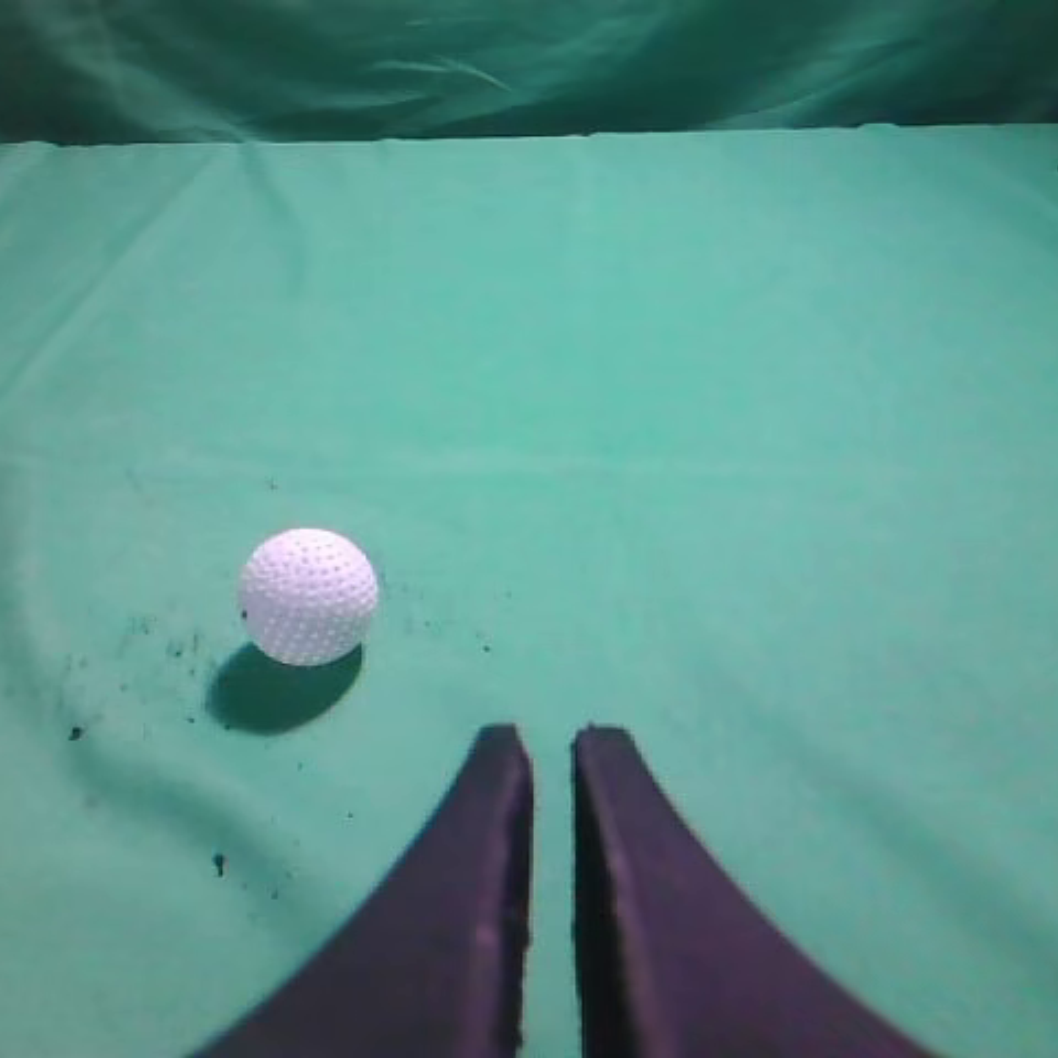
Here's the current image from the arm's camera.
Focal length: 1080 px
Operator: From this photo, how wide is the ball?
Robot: 3.7 centimetres
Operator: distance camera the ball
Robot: 28.6 centimetres
